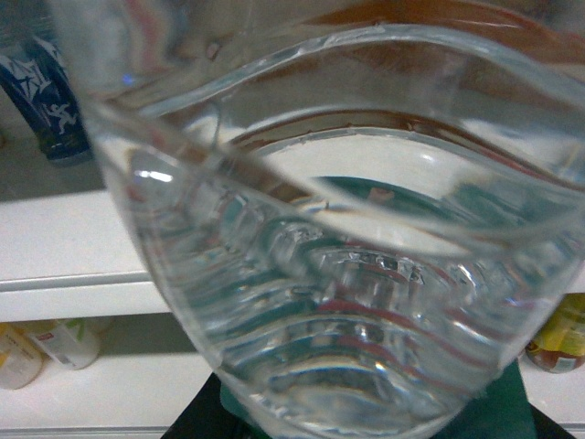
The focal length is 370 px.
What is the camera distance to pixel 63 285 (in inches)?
12.02

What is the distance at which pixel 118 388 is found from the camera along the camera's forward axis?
0.556 meters

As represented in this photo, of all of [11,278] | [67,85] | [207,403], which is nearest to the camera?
[207,403]

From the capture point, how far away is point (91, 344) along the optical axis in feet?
1.924

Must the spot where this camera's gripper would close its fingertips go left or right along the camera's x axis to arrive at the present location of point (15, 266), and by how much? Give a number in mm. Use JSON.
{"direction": "left", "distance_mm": 267}

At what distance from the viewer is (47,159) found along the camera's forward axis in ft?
1.735

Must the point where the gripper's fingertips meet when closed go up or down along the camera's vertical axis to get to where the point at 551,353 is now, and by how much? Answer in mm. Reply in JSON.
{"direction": "down", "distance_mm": 131}

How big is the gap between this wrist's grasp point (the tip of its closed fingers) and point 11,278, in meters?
0.336

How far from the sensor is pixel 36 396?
1.866ft

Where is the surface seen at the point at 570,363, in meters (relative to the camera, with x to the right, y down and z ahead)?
(0.335, 0.167, 0.448)

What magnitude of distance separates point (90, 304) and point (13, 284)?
73 millimetres

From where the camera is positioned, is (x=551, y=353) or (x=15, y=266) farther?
(x=551, y=353)

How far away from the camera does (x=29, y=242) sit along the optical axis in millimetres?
355

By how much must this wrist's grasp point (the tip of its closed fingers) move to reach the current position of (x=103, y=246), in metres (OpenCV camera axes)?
(-0.186, -0.006, 0.226)

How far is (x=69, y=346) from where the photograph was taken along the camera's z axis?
55.5 cm

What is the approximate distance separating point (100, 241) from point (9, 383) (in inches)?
16.72

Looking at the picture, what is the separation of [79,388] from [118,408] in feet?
0.287

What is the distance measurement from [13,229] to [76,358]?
28.1 centimetres

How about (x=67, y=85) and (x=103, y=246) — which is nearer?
(x=103, y=246)

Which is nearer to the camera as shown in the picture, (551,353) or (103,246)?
(103,246)

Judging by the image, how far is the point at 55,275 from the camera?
0.307 m

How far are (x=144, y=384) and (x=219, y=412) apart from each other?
0.575 metres

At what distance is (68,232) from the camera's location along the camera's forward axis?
35.7cm

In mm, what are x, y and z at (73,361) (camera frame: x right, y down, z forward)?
(-358, 211, 571)

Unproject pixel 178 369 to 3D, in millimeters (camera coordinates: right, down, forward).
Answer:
(-188, 220, 562)

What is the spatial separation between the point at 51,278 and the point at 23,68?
0.890 feet

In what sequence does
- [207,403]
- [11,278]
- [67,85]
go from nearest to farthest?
1. [207,403]
2. [11,278]
3. [67,85]
